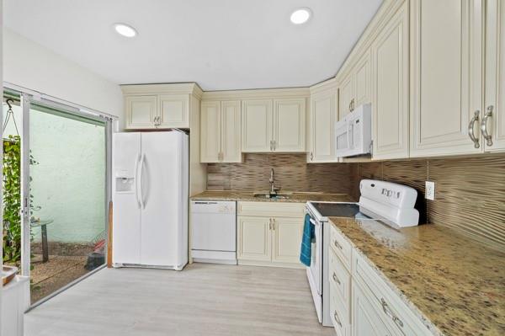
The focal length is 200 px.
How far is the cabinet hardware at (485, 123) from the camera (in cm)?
73.0
